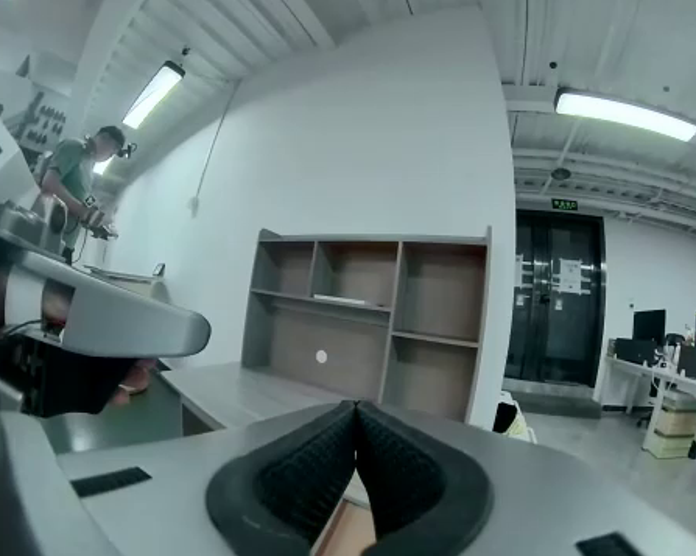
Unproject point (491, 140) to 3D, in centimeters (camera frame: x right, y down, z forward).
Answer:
(52.6, -51.5, 72.1)

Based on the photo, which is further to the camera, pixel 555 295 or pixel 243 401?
pixel 555 295

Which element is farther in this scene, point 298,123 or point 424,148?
point 298,123

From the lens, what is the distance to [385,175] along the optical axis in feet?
2.911

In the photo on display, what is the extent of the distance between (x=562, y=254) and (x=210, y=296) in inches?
161.43

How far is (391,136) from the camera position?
35.50 inches

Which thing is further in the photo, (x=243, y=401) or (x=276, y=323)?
(x=276, y=323)

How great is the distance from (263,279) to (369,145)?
2.415 feet

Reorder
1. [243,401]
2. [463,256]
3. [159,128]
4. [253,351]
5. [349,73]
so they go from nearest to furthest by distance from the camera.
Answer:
[243,401] → [463,256] → [253,351] → [349,73] → [159,128]

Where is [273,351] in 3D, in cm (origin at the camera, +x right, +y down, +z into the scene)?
(-33.6, 32.6, 100.1)

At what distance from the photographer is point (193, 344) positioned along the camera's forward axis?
113 millimetres

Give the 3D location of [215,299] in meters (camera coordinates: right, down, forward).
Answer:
(-0.760, 0.121, 1.252)

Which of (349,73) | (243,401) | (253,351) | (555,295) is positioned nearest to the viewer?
(243,401)

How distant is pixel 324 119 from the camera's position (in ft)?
3.567

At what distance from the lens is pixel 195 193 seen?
1555 millimetres

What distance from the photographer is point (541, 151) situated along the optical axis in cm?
176.6

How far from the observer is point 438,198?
78.3 centimetres

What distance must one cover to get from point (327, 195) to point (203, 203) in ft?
3.455

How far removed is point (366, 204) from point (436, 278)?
0.397 metres

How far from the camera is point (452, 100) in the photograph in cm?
80.6

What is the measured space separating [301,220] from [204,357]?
3.250 feet

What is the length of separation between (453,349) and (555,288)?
3.199 m

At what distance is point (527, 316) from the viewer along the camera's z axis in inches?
108.45
